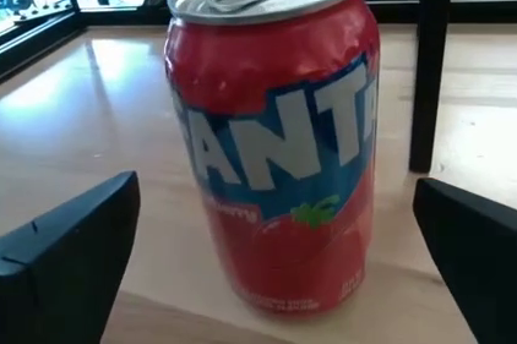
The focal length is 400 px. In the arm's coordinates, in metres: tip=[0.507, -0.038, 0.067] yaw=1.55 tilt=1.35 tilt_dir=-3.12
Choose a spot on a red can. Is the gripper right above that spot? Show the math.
Red can: pixel (276, 136)
Spot straight below the gripper: (314, 337)
Gap right in the image ~ 0.000 m
Gap up in the image ~ 0.008 m
Image right, in the arm's axes = (cos(yaw), sin(yaw)) = (cos(1.55), sin(1.55)) = (0.021, 1.000)
Image up, in the arm's axes = (-sin(yaw), cos(yaw)) = (-1.000, 0.021)
Move = gap right * image right + gap up * image up = 0.000 * (0.021, 1.000) + 0.008 * (-1.000, 0.021) = (-0.008, 0.000) m
New position = tip + move = (0.507, -0.038) + (-0.008, 0.000) = (0.499, -0.038) m
Distance to move = sqrt((-0.008)**2 + 0.000**2) = 0.008 m
Lined up (within 0.02 m)? 0.008 < 0.02, so yes
